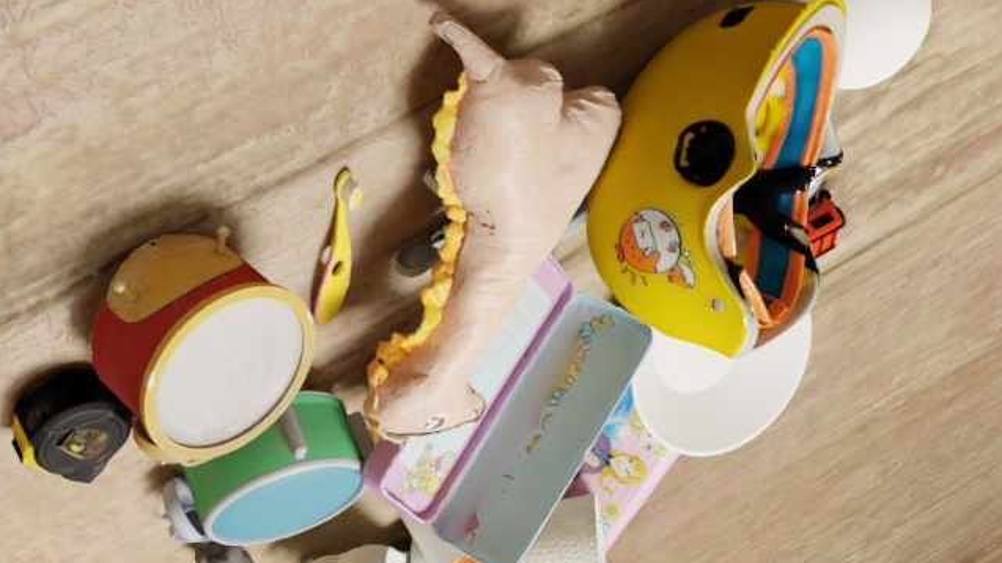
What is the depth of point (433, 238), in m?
0.959
